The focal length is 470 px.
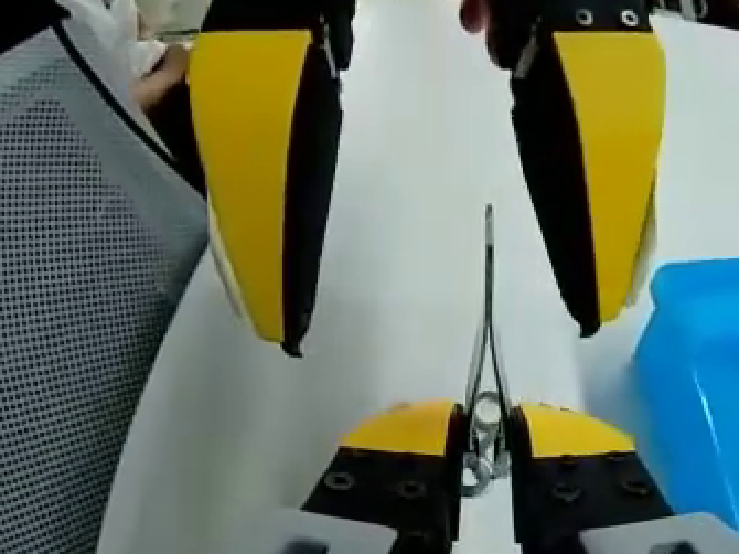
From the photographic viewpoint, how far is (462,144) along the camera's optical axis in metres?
0.317

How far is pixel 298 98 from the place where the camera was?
0.226ft

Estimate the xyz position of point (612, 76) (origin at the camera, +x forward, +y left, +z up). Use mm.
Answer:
(63, -39, 32)

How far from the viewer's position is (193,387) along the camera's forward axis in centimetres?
21.0

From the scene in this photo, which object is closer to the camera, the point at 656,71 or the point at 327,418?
the point at 656,71

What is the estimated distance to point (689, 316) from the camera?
170 mm

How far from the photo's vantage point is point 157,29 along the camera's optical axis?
2.983m

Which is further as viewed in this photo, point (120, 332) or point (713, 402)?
point (120, 332)

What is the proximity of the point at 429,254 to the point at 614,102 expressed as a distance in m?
0.188

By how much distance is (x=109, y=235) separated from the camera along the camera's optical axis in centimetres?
23.2

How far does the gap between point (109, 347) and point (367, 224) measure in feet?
0.548

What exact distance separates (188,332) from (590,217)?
215mm

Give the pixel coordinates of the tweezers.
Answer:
(488, 283)

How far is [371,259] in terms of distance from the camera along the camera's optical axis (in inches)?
9.95

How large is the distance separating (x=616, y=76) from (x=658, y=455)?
6.34 inches

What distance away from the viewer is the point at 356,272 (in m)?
0.248

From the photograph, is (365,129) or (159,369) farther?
(365,129)

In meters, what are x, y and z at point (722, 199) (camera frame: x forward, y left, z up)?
(0.247, -0.236, 0.045)
